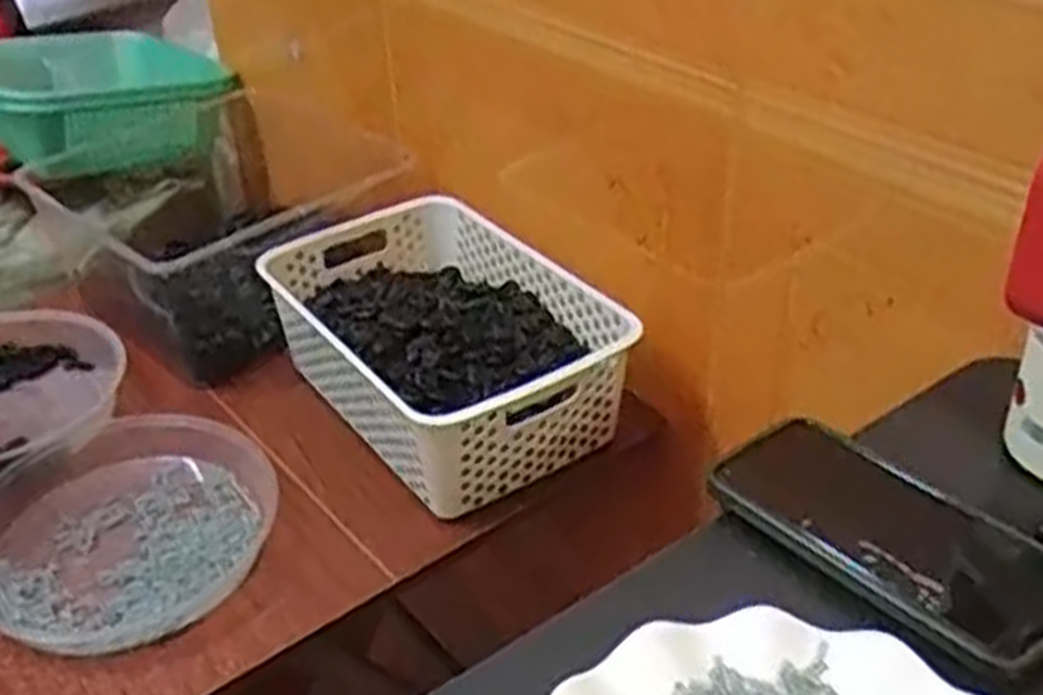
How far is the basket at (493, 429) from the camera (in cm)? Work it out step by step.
Edges: (327, 227), (559, 470)
True size ≈ 28.8 cm
Size in the image = √((559 - 327)² + (470 - 227)²) = 336 px
Focal length ≈ 1090 px
Depth = focal length · true size / size in the image = 1090 · 28.8 / 336 = 93.4 cm
